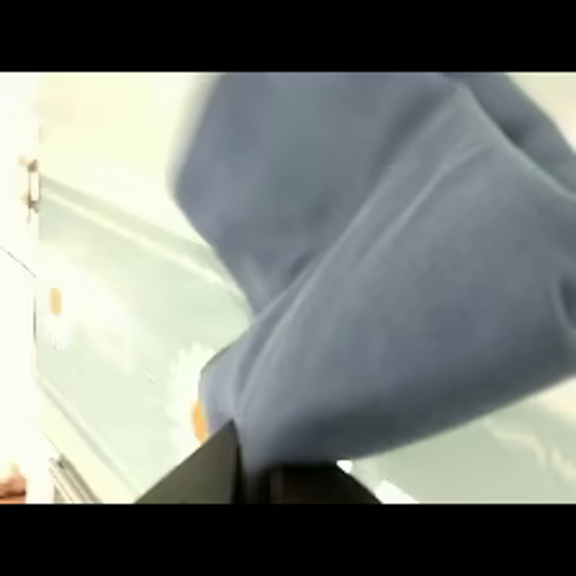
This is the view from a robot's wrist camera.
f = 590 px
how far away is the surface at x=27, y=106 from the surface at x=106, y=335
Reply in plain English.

About 30.7 cm, straight-line.

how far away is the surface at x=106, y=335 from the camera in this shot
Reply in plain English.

Somewhere near 59.4 cm.

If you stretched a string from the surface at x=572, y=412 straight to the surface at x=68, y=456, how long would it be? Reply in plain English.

About 60.3 cm, straight-line.

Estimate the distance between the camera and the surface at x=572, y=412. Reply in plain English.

The depth is 24.3 cm.

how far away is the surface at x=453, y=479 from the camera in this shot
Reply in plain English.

Somewhere near 28.7 cm.

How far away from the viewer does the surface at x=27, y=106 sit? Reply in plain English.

It's roughly 69.3 cm from the lens.

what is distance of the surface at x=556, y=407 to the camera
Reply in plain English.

Its depth is about 24.7 cm.

